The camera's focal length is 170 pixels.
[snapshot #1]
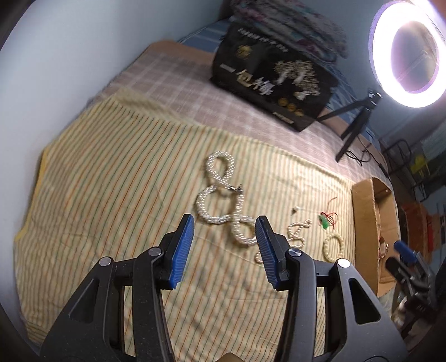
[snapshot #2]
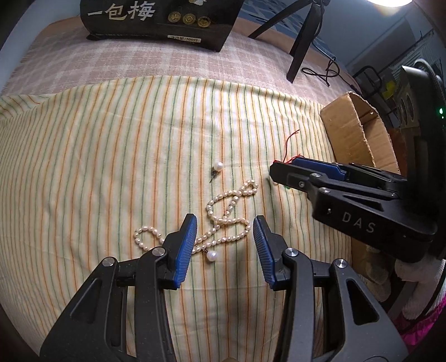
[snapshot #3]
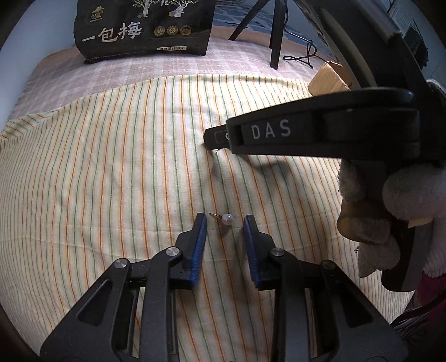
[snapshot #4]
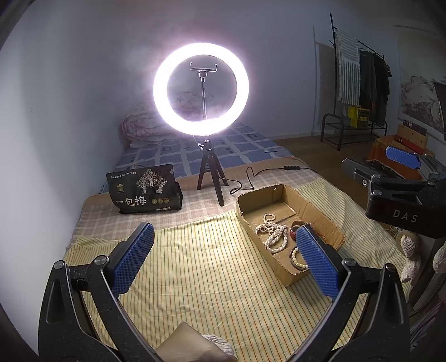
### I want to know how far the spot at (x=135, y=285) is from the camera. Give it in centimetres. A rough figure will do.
Depth: 29 cm.

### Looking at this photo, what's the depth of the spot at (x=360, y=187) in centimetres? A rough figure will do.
Estimated at 106 cm.

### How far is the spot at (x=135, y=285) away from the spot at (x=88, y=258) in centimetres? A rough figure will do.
About 18 cm, straight-line.

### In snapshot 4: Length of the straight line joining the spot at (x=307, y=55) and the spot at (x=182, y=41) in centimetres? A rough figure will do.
Roughly 149 cm.

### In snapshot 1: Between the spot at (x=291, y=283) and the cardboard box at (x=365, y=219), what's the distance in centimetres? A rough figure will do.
Roughly 32 cm in a straight line.

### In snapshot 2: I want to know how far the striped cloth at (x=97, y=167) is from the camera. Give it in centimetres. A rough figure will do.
Around 11 cm.

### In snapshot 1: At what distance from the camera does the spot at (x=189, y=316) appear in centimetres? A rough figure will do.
15 cm, roughly.

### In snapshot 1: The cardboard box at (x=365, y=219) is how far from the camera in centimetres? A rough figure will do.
About 25 cm.

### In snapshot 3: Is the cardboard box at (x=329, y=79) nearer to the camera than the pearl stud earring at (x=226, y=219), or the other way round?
The pearl stud earring is closer.

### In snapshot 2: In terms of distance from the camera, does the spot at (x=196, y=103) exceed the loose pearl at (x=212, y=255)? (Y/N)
Y

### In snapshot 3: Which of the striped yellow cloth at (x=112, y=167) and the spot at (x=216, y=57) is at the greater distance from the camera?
It's the spot at (x=216, y=57).

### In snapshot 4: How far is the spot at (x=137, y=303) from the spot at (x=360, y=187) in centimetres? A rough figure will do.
Looks like 152 cm.

